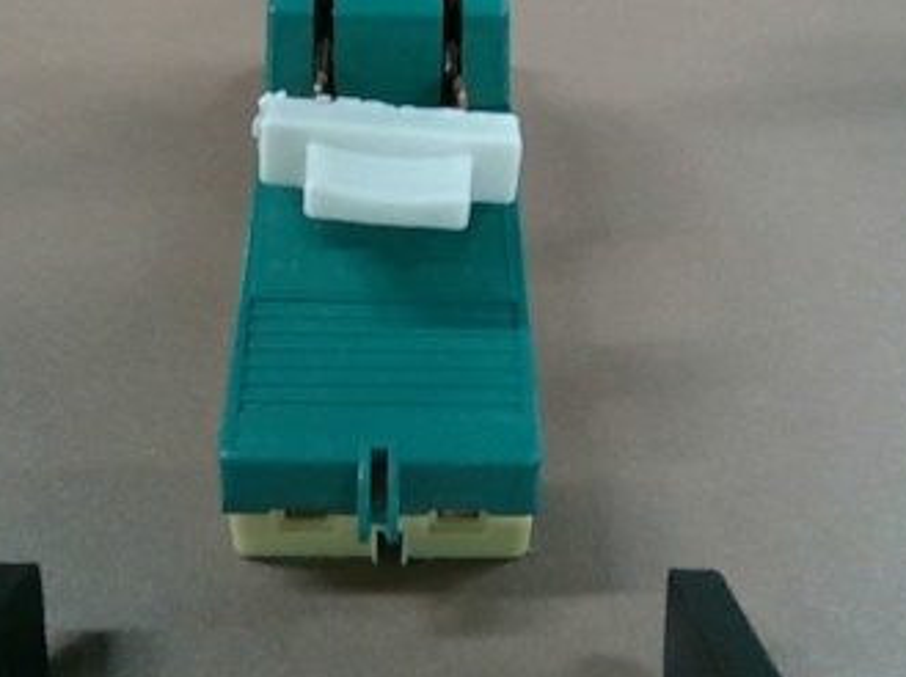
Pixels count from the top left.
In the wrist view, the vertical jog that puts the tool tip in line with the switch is 5 cm up.
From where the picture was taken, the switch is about 16 cm away.
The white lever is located 7 cm from the end effector's fingertips.
